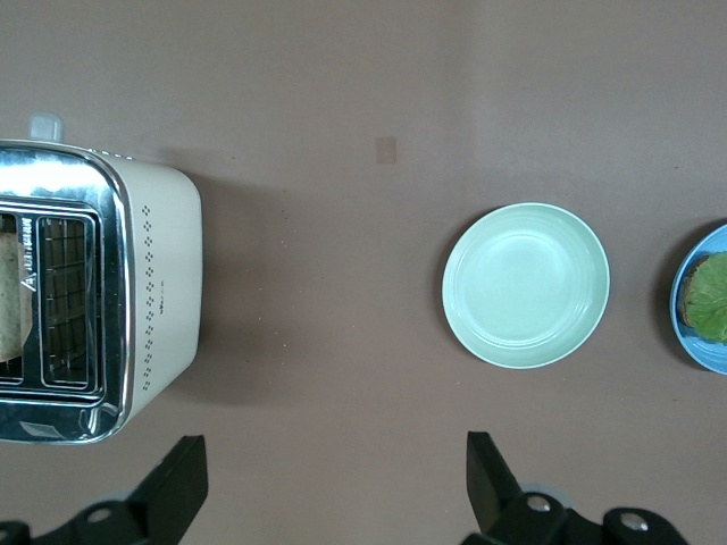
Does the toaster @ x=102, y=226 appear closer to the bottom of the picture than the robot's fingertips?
No.
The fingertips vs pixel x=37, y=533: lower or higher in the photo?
The fingertips are higher in the photo.
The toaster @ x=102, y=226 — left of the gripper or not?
Yes
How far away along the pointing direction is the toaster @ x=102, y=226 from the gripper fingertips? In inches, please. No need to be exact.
The approach depth from the fingertips to the toaster @ x=102, y=226 is about 7 in.
